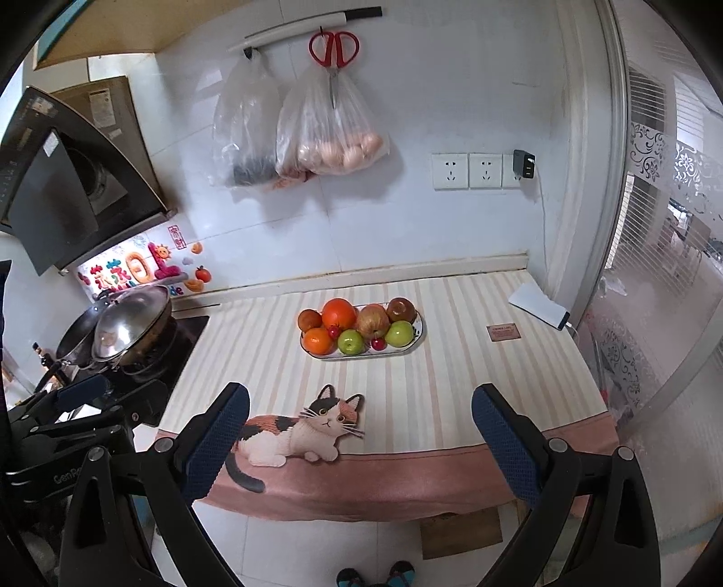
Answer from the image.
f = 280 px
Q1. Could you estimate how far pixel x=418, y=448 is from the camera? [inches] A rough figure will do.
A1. It's 17 in away.

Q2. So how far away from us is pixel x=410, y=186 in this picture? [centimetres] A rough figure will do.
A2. Roughly 62 cm.

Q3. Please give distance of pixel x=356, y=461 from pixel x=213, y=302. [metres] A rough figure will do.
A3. roughly 0.71 m

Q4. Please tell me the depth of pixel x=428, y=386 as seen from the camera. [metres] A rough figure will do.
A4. I'd say 0.52 m.

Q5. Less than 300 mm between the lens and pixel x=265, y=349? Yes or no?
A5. No

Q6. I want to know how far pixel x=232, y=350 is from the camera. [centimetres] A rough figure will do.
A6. 68 cm.

